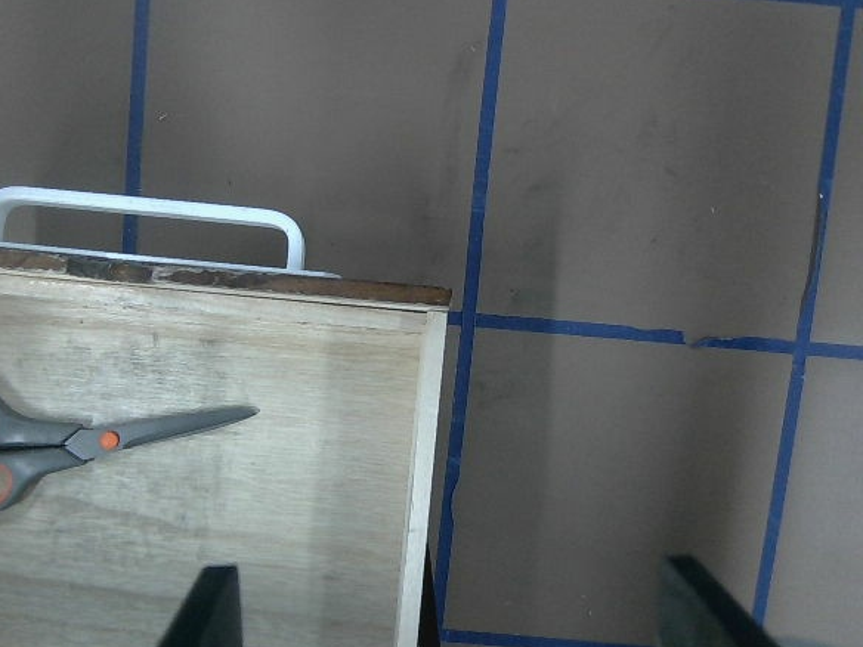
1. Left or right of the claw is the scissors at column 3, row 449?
Left.
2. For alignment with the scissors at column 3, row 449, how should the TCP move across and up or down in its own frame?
Left: 0.225 metres / down: 0.031 metres.
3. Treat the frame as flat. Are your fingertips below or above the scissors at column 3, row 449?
Below.
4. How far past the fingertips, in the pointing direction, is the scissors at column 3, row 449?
About 0.207 metres.
